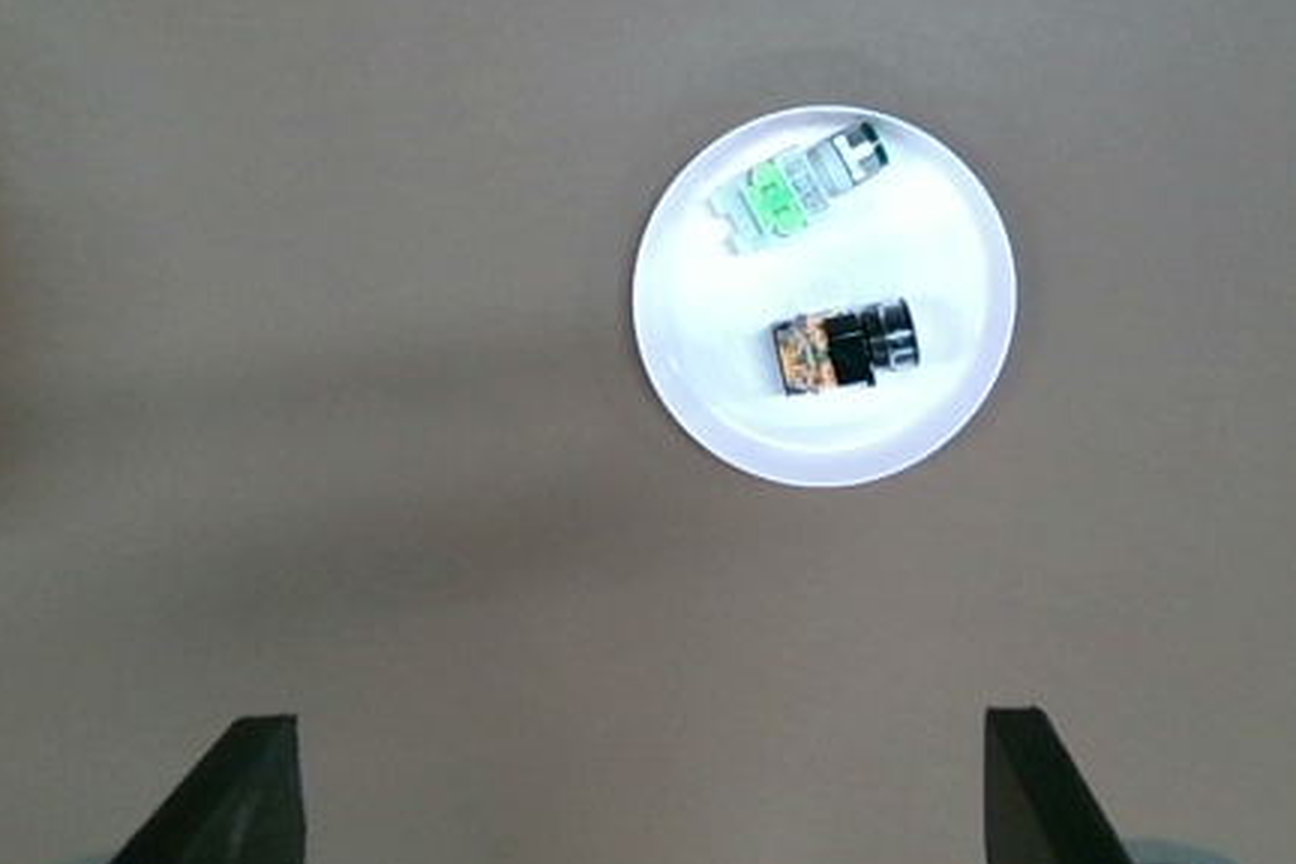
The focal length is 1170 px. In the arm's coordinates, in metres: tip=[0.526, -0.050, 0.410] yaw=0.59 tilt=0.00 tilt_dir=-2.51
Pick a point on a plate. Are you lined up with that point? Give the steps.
Plate: at (922, 238)
Spot straight below the gripper: (691, 335)
Gap right in the image ≈ 0.114 m
Gap up in the image ≈ 0.046 m
Image right, in the arm's axes = (cos(yaw), sin(yaw)) = (cos(0.59), sin(0.59)) = (0.831, 0.556)
Image up, in the arm's axes = (-sin(yaw), cos(yaw)) = (-0.556, 0.831)
Move = gap right · image right + gap up · image up = 0.114 · (0.831, 0.556) + 0.046 · (-0.556, 0.831) = (0.069, 0.102) m
Target = tip + move = (0.526, -0.050) + (0.069, 0.102) = (0.595, 0.052) m
Length of the move = √(0.069² + 0.102²) = 0.123 m
Lined up (within 0.02 m)? 0.123 ≥ 0.02, so no
